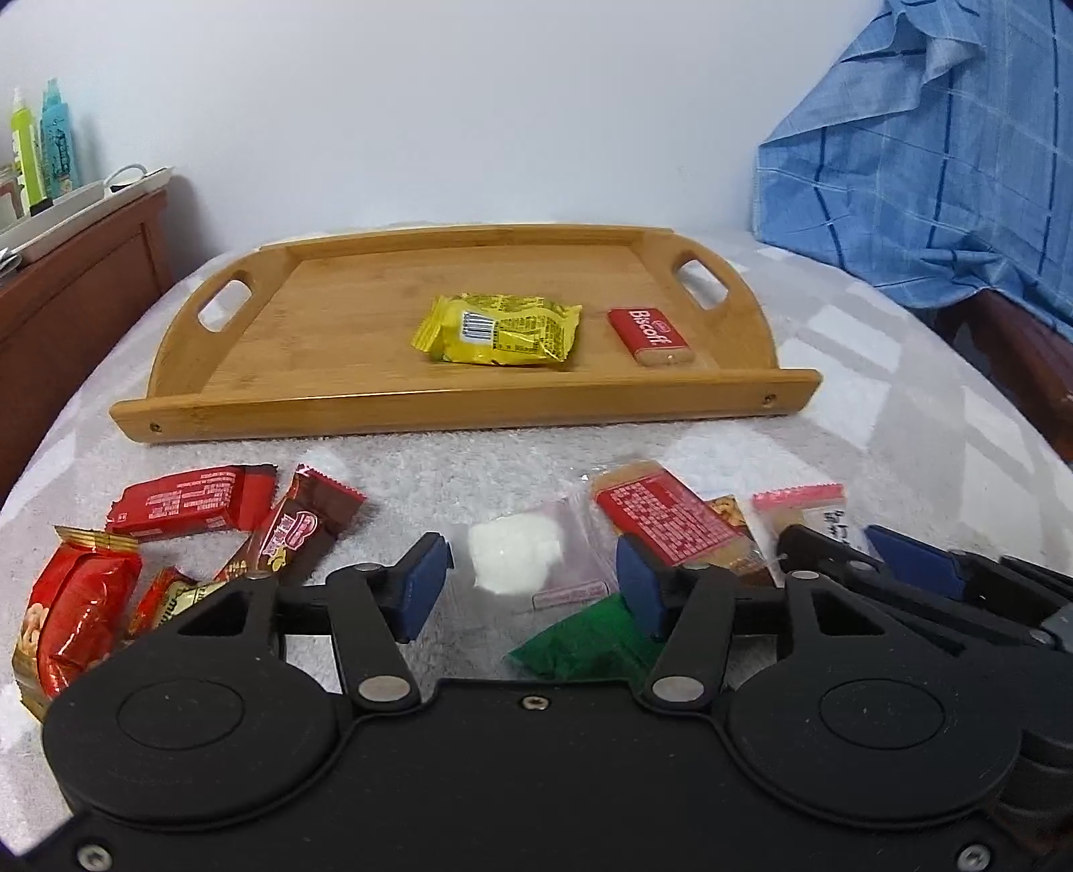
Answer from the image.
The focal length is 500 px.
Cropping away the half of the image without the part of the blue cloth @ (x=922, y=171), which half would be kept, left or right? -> right
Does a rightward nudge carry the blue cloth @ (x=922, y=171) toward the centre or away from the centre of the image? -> away from the centre
